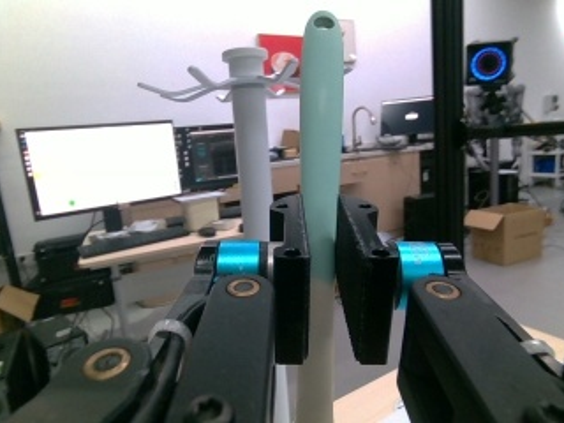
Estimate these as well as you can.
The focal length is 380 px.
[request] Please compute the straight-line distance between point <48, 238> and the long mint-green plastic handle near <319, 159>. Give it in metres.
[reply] It comes to 3.03 m.
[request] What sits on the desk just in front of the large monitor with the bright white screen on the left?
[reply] A keyboard
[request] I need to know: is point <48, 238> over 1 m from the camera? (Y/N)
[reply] Y
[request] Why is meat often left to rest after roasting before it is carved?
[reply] Resting helps the meat keep more of its juices when it is cut.
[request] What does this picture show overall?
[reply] A black robotic gripper closes around an upright object in a lab or workshop with desks, monitors and a white hooked stand.
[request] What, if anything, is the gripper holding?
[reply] It is holding a long mint-green handle with a hole near its top end.
